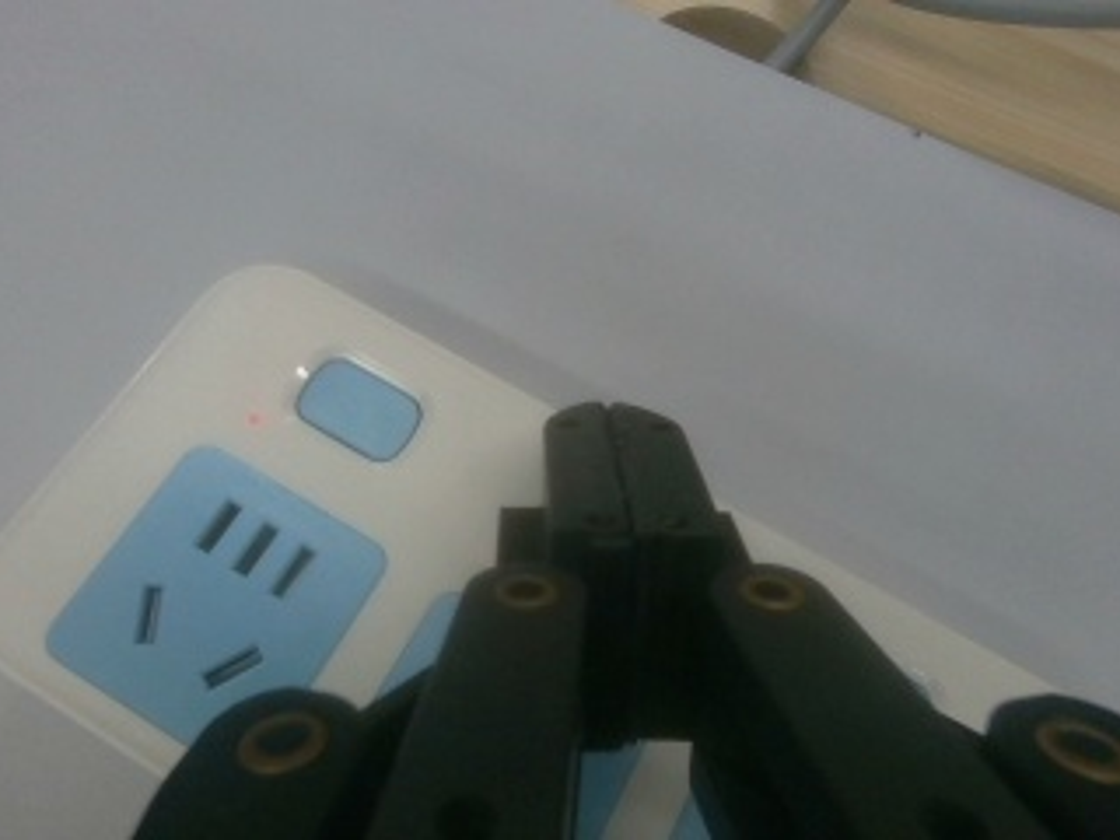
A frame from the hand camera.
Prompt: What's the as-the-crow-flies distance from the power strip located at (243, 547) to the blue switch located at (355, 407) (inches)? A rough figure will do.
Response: Looks like 1 in.

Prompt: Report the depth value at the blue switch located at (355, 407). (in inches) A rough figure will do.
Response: I'd estimate 5 in.

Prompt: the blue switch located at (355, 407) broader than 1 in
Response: No.

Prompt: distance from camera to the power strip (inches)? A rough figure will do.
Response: About 4 in.

